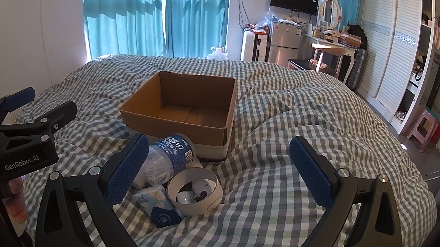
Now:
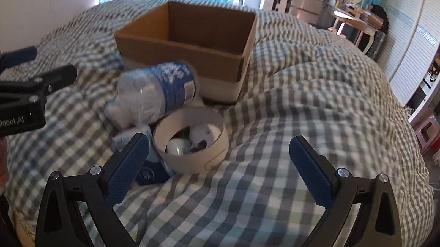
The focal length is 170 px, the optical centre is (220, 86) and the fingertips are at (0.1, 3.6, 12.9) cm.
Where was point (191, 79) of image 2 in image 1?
[189, 149]
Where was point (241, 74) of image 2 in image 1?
[226, 138]
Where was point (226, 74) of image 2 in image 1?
[214, 141]
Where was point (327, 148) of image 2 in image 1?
[295, 187]
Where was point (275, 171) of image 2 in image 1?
[255, 207]
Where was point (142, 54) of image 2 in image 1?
[145, 128]
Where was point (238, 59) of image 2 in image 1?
[223, 130]
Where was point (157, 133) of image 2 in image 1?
[169, 189]
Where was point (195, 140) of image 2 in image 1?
[197, 191]
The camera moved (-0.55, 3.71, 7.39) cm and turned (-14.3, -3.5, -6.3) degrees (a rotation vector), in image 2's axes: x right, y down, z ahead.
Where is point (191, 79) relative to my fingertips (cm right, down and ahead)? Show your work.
Match in image 1: (189, 149)
Lens distortion: too large to triangulate
Estimated depth ≈ 20.5 cm
Right of the camera = (x - centre x) · depth / focal length = (191 - 220) · 20.5 / 170 = -3.5 cm
Down from the camera = (y - centre y) · depth / focal length = (79 - 86) · 20.5 / 170 = -0.8 cm
Offset = (right, down, depth) - fingertips = (-3.5, -0.8, 20.5) - (0.1, 3.6, 12.9) = (-3.6, -4.4, 7.6) cm
Between the fingers? no
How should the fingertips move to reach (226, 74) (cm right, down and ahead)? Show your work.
Match in image 1: (214, 141)
Lens distortion: too large to triangulate
Estimated depth ≈ 23.3 cm
Right of the camera = (x - centre x) · depth / focal length = (226 - 220) · 23.3 / 170 = 0.8 cm
Down from the camera = (y - centre y) · depth / focal length = (74 - 86) · 23.3 / 170 = -1.6 cm
Offset = (right, down, depth) - fingertips = (0.8, -1.6, 23.3) - (0.1, 3.6, 12.9) = (0.7, -5.2, 10.4) cm
Between the fingers? no
